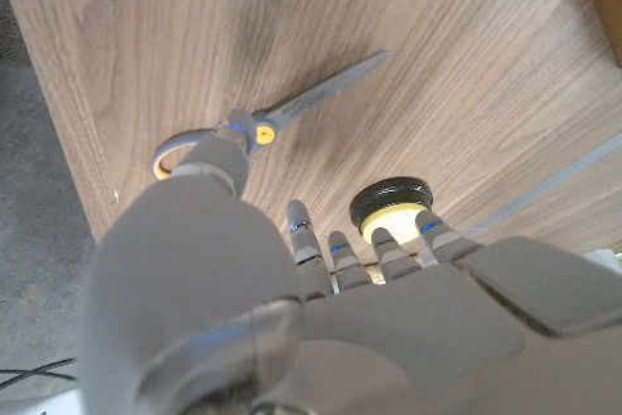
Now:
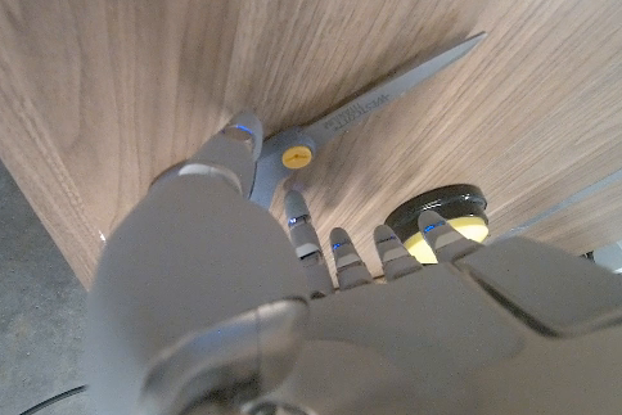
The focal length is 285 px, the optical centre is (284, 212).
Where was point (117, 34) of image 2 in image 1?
[141, 35]
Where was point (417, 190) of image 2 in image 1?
[372, 178]
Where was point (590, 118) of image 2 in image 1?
[503, 127]
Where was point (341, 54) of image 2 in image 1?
[292, 60]
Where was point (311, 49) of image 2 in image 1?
[271, 55]
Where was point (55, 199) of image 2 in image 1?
[85, 156]
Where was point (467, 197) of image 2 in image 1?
[416, 188]
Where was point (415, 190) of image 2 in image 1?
[371, 178]
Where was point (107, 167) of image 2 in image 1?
[125, 132]
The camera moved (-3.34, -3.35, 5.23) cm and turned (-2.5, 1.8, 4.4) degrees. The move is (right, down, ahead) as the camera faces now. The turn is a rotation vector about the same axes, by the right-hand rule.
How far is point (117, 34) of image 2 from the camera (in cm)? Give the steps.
In image 1: (141, 35)
Lens distortion: small, but non-square pixels can throw off triangulation
Estimated depth ≈ 11.0 cm
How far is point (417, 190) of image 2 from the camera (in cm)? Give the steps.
In image 1: (372, 178)
Lens distortion: small
Corrected for the turn = (372, 178) rotated by (2.5, -1.8, -4.4) degrees = (360, 159)
Disparity in x = 360 - 417 = -57 px
Pixels from centre = 360 - 284 = 76 px
Depth = (focal length · move right - pixels from centre · move ahead) / disparity = (285 · (-3.34) - 76 · 5.23) / (-57) = (-951.9 - 397.48) / (-57) = -1349.38 / (-57) = 23.7 cm
